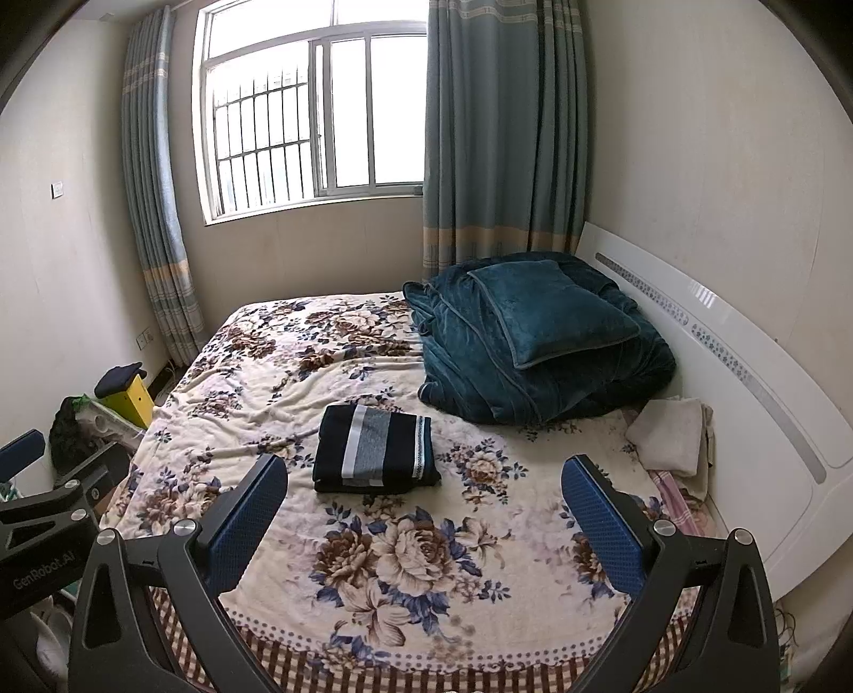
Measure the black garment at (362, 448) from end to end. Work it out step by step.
Actual size ≈ 26.5 cm
Endpoints: (318, 447), (432, 452)
Apparent size = √((432 - 318)² + (452 - 447)²) = 114 px
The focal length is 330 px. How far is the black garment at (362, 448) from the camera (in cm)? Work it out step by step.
Depth = focal length · actual size / apparent size = 330 · 26.5 / 114 = 76.7 cm
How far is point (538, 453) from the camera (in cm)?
80.8
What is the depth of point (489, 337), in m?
0.957
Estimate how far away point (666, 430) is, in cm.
72.9
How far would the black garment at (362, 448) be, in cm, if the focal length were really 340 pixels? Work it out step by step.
Depth = focal length · actual size / apparent size = 340 · 26.5 / 114 = 79.0 cm
